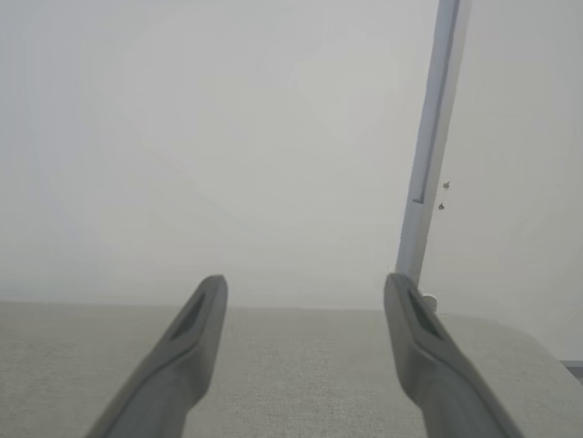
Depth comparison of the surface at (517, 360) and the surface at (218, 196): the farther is the surface at (218, 196).
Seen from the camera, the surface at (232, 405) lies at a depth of 0.333 m.
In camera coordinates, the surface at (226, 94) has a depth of 0.537 m.
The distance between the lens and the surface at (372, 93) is 0.538 m.
